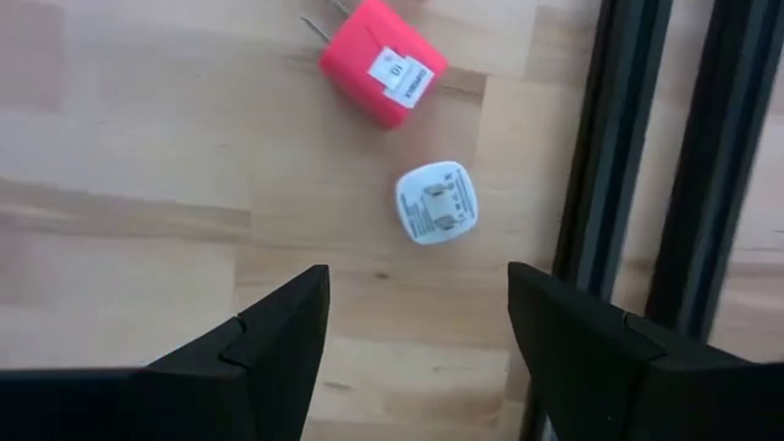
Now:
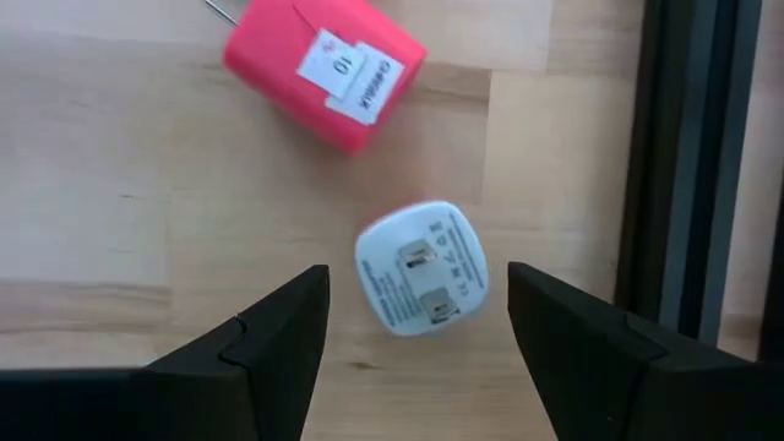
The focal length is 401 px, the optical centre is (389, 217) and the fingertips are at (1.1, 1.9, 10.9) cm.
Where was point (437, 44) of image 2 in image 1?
[453, 55]
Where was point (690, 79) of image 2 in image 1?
[615, 91]
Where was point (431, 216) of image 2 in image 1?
[446, 169]
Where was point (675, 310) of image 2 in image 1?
[593, 250]
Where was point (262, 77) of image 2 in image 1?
[344, 74]
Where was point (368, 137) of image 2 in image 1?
[406, 117]
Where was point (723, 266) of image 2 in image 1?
[626, 218]
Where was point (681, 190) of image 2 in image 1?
[603, 168]
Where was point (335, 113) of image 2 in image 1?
[388, 100]
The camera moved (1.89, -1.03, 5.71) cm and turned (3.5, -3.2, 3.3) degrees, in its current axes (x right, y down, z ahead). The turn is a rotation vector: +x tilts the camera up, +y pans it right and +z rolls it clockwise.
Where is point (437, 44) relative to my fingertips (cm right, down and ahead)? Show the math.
In image 1: (453, 55)
Lens distortion: small
Without the rotation = (453, 55) rotated by (-3.5, 3.2, -3.3) degrees = (466, 77)
Disparity in y = 77 - 44 = 33 px
Pixels from centre = 77 - 217 = -140 px
Depth = (focal length * move down - pixels from centre * move ahead) / disparity = (401 * (-1.03) - (-140) * 5.71) / 33 = (-413.03 - (-799.4)) / 33 = 386.37 / 33 = 11.7 cm
Right of the camera = (x - centre x) * depth / focal length = (437 - 389) * 11.7 / 401 = 1.4 cm
Down from the camera = (y - centre y) * depth / focal length = (44 - 217) * 11.7 / 401 = -5.0 cm
From the fingertips = (right, down, depth) - fingertips = (1.4, -5.0, 11.7) - (1.1, 1.9, 10.9) = (0.3, -6.9, 0.8) cm
Between the fingers? no
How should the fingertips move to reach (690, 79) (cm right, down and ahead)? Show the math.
In image 1: (615, 91)
Lens distortion: small
Without the rotation = (615, 91) rotated by (-3.5, 3.2, -3.3) degrees = (634, 100)
Disparity in x = 634 - 690 = -56 px
Pixels from centre = 634 - 389 = 245 px
Depth = (focal length * move right - pixels from centre * move ahead) / disparity = (401 * 1.89 - 245 * 5.71) / (-56) = (757.89 - 1398.95) / (-56) = -641.06 / (-56) = 11.4 cm
Right of the camera ≈ 8.7 cm
Down from the camera ≈ -4.0 cm
From the fingertips = (right, down, depth) - fingertips = (8.7, -4.0, 11.4) - (1.1, 1.9, 10.9) = (7.6, -5.9, 0.5) cm
Between the fingers? no
